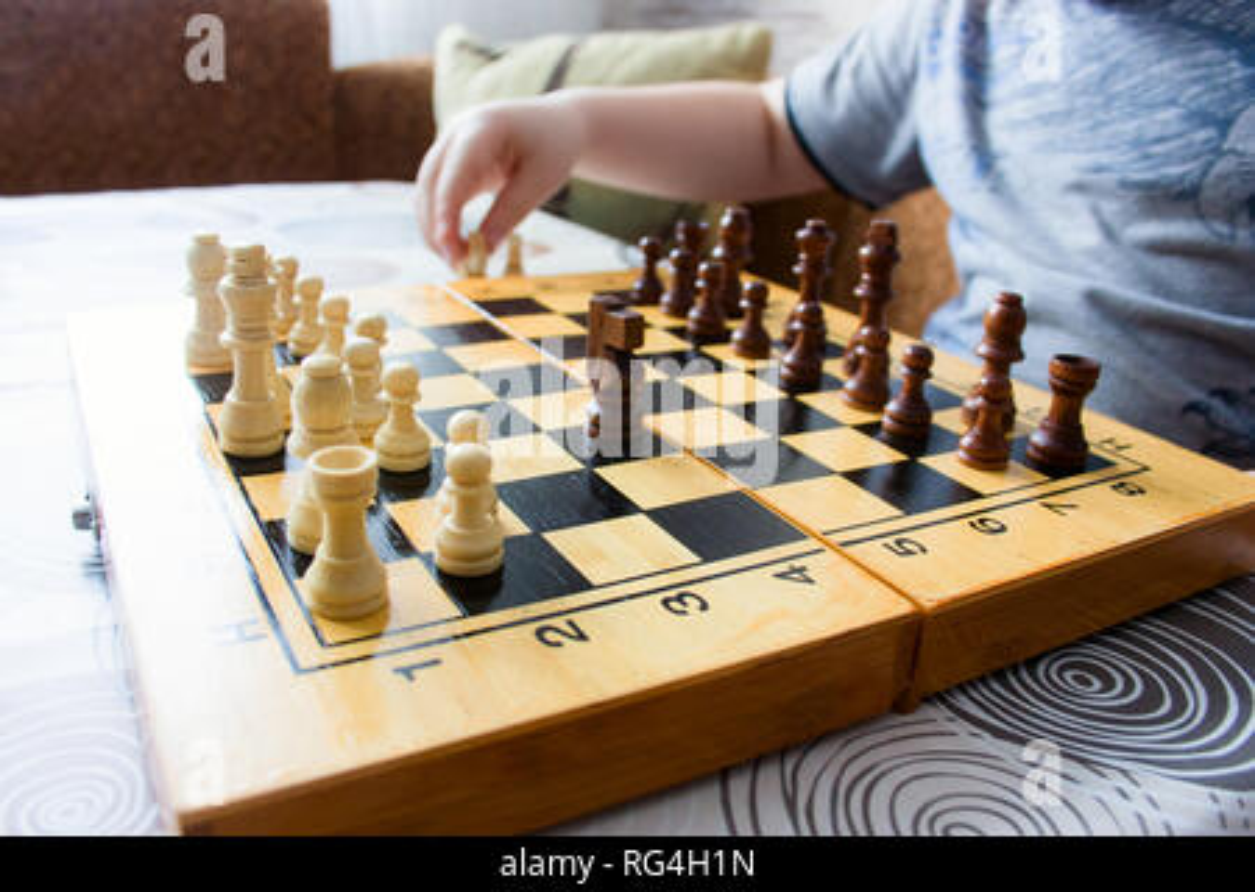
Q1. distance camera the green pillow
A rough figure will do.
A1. 173 centimeters

